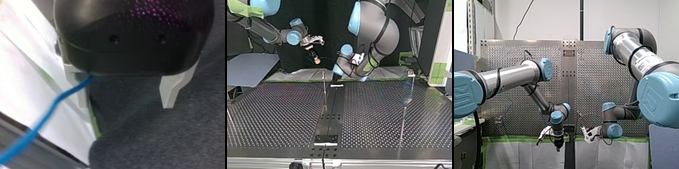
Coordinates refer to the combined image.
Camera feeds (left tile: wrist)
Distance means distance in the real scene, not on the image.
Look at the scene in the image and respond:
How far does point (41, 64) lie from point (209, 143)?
41.8cm

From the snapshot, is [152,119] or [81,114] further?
[81,114]

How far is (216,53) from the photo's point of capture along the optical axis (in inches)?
20.75

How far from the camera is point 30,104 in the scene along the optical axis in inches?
14.98

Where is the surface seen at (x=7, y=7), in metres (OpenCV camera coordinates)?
(-0.259, -0.188, 0.531)

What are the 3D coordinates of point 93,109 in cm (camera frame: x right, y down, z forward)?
(-7.0, 9.1, 77.1)

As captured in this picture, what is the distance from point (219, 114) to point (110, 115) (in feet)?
1.306

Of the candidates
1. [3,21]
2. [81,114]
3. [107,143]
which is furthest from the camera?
[81,114]

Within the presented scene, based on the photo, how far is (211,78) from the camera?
48.2 cm

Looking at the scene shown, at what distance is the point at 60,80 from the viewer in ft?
2.018

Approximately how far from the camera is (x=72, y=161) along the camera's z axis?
422mm

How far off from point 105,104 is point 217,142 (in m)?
0.448

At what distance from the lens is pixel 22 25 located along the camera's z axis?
1.881ft

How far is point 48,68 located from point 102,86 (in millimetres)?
267

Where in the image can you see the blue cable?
(45, 119)

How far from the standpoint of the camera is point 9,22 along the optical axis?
0.497 m

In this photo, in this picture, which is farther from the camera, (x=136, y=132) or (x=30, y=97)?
(x=136, y=132)

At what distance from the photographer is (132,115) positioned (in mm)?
541
